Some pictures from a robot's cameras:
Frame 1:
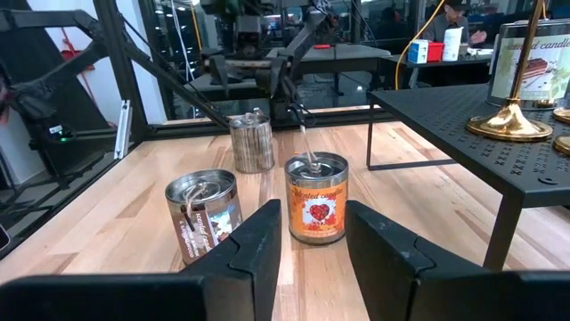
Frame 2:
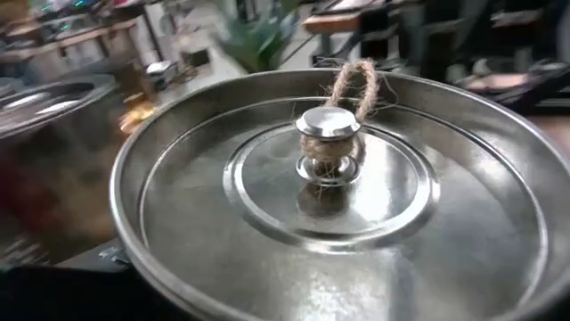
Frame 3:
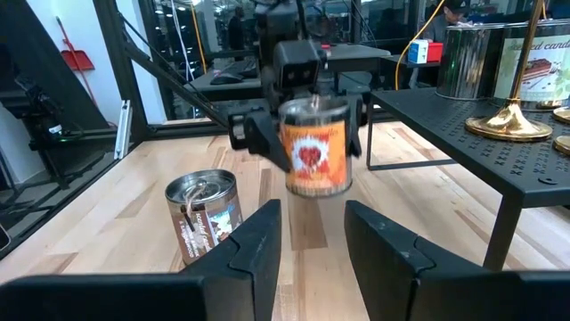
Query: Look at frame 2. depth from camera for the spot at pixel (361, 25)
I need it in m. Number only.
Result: 0.357
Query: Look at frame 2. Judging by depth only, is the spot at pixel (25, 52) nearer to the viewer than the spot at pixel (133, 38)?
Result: Yes
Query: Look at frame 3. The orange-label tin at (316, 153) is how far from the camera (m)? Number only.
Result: 0.286
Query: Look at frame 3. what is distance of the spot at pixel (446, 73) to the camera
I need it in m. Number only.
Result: 0.387
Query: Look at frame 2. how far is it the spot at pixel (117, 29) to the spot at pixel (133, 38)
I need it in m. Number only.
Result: 0.228
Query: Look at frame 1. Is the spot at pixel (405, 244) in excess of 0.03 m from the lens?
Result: Yes
